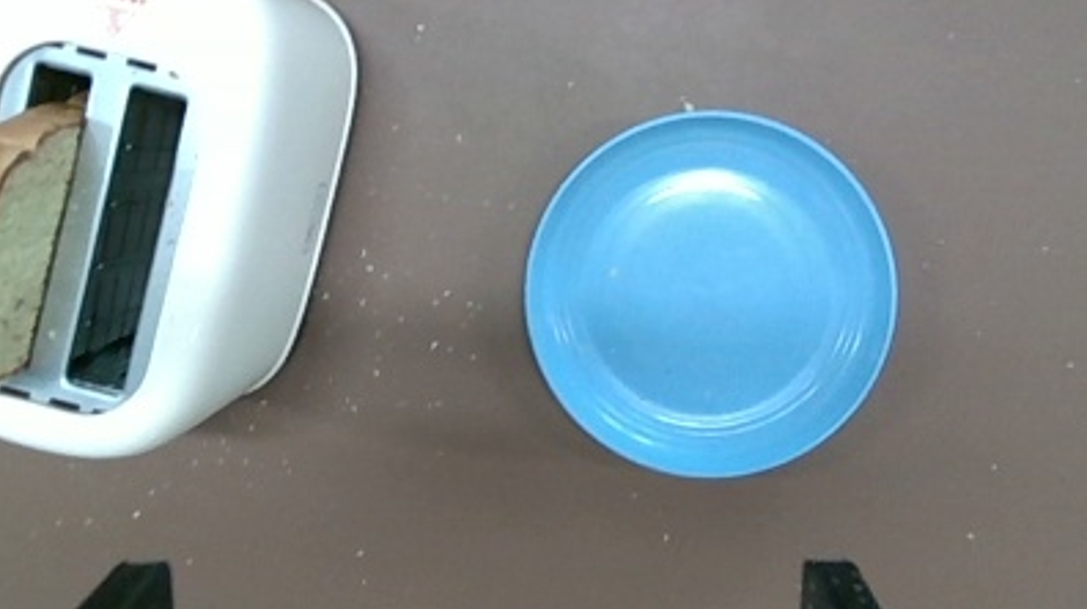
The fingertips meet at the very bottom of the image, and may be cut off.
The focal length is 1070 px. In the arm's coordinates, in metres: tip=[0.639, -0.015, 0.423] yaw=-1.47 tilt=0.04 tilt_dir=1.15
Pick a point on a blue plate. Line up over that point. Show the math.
Blue plate: at (709, 272)
Where the gripper would land: (569, 244)
Offset right in the image ≈ 0.076 m
Offset up in the image ≈ -0.019 m
Image right, in the arm's axes = (cos(yaw), sin(yaw)) = (cos(-1.47), sin(-1.47)) = (0.101, -0.995)
Image up, in the arm's axes = (-sin(yaw), cos(yaw)) = (0.995, 0.101)
Move = offset right × image right + offset up × image up = 0.076 × (0.101, -0.995) + (-0.019) × (0.995, 0.101) = (-0.011, -0.078) m
Goal = tip + move = (0.639, -0.015) + (-0.011, -0.078) = (0.628, -0.093) m
Length of the move = √((-0.011)² + (-0.078)²) = 0.079 m
Lined up before moving (within 0.02 m)? 0.079 ≥ 0.02, so no
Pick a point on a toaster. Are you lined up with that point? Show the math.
Toaster: at (209, 72)
Where the gripper would land: (569, 244)
Offset right in the image ≈ -0.141 m
Offset up in the image ≈ 0.091 m
Image right, in the arm's axes = (cos(yaw), sin(yaw)) = (cos(-1.47), sin(-1.47)) = (0.101, -0.995)
Image up, in the arm's axes = (-sin(yaw), cos(yaw)) = (0.995, 0.101)
Move = offset right × image right + offset up × image up = -0.141 × (0.101, -0.995) + 0.091 × (0.995, 0.101) = (0.076, 0.149) m
Goal = tip + move = (0.639, -0.015) + (0.076, 0.149) = (0.715, 0.134) m
Length of the move = √(0.076² + 0.149²) = 0.167 m
Lined up (within 0.02 m)? 0.167 ≥ 0.02, so no
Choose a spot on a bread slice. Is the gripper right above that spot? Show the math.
Bread slice: at (9, 176)
Where the gripper would land: (569, 244)
Offset right in the image ≈ -0.197 m
Offset up in the image ≈ 0.053 m
Image right, in the arm's axes = (cos(yaw), sin(yaw)) = (cos(-1.47), sin(-1.47)) = (0.101, -0.995)
Image up, in the arm's axes = (-sin(yaw), cos(yaw)) = (0.995, 0.101)
Move = offset right × image right + offset up × image up = -0.197 × (0.101, -0.995) + 0.053 × (0.995, 0.101) = (0.033, 0.201) m
Goal = tip + move = (0.639, -0.015) + (0.033, 0.201) = (0.672, 0.186) m
Length of the move = √(0.033² + 0.201²) = 0.204 m
Lined up (within 0.02 m)? 0.204 ≥ 0.02, so no
